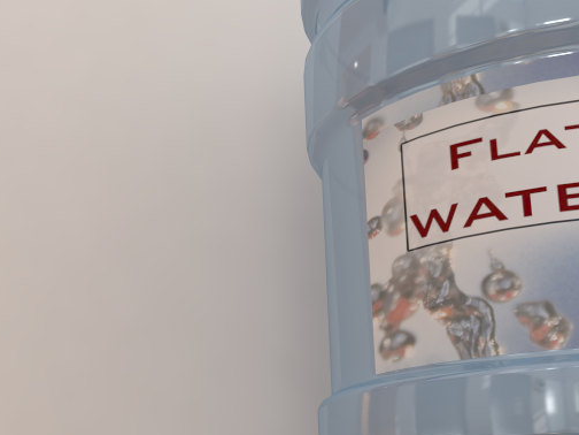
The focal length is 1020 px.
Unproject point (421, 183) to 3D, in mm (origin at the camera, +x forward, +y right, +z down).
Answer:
(622, 78, -20)

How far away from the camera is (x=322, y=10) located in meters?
0.76

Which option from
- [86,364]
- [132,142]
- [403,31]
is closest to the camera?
[403,31]

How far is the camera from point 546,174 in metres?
0.58

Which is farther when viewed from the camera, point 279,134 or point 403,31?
point 279,134

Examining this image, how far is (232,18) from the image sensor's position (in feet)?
3.42

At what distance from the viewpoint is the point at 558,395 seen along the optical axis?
1.76 ft

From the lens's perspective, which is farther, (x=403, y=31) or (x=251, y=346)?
(x=251, y=346)

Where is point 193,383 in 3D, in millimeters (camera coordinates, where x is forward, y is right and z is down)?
(927, -88, 153)

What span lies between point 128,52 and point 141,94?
47 mm

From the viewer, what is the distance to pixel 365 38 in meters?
0.67

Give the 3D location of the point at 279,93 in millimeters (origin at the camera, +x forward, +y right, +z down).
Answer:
(1024, -11, -122)

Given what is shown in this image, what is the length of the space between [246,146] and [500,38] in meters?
0.43

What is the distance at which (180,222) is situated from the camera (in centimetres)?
97

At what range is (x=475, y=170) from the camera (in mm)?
600

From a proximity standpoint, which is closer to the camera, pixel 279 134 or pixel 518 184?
pixel 518 184

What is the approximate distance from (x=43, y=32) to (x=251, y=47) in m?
0.21

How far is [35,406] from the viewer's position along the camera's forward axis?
2.96 feet

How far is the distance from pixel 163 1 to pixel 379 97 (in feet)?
1.46

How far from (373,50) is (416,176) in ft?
0.30

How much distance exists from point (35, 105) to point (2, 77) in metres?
0.04

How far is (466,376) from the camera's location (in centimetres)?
56

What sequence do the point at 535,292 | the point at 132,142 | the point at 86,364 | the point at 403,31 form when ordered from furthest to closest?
the point at 132,142 → the point at 86,364 → the point at 403,31 → the point at 535,292
